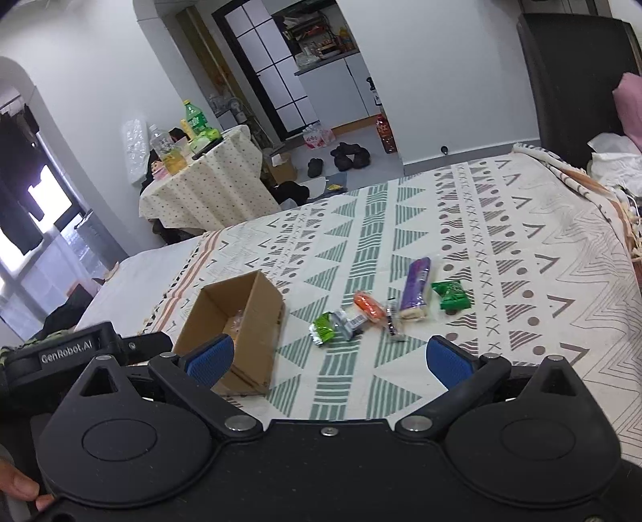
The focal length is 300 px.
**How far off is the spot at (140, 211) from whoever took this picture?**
Around 1155 millimeters.

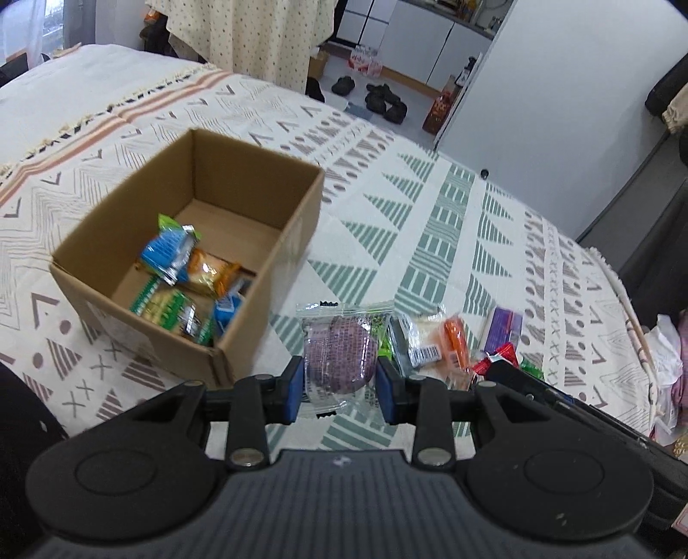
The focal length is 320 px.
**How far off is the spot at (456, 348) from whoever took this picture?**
Around 275 millimeters.

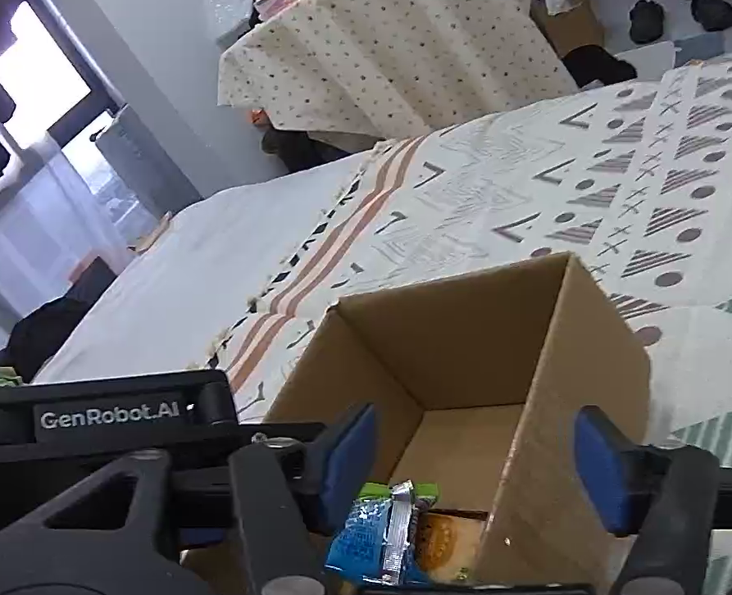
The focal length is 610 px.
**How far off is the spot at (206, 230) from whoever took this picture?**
Around 1133 millimeters.

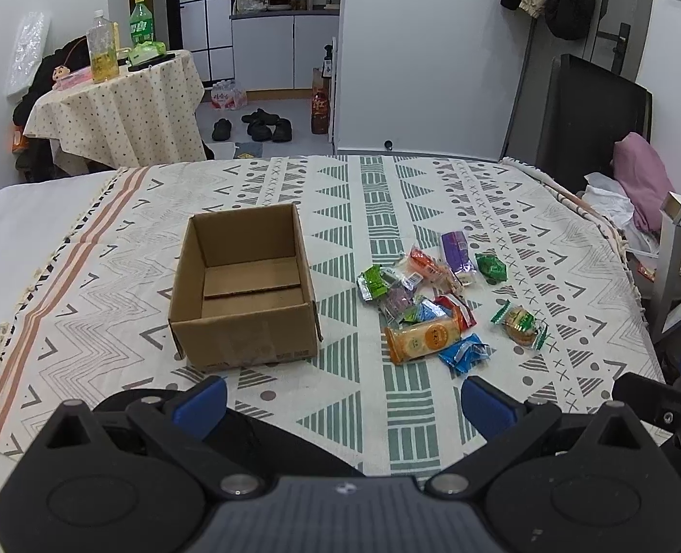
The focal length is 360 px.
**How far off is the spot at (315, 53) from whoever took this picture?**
Around 2396 millimeters.

